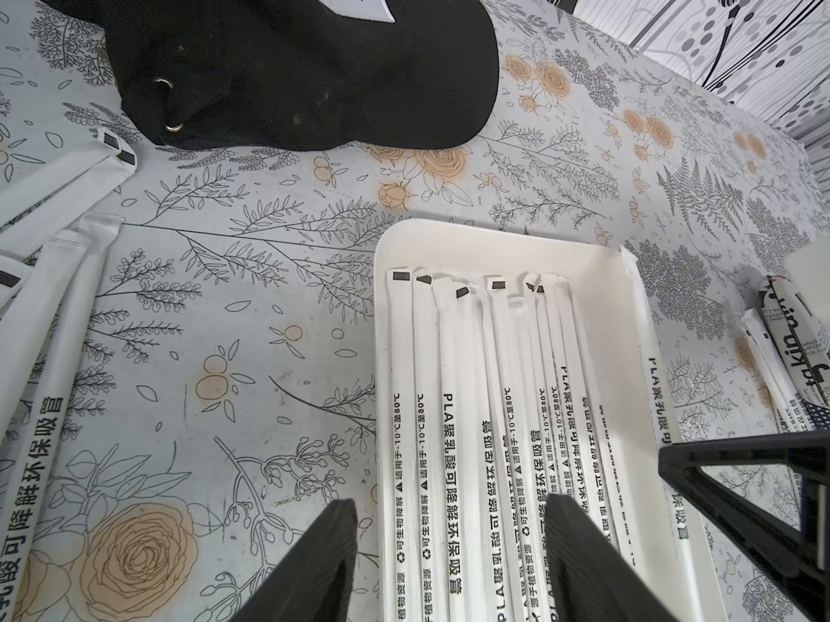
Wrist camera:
Does the direction the gripper faces take it within 3 centimetres of the straws at pixel <480, 404>?
Answer:
No
Work out how far the straws at pixel <480, 404> is from the camera's viewpoint. Round it. Write numbers in words.
Answer:
Twenty centimetres
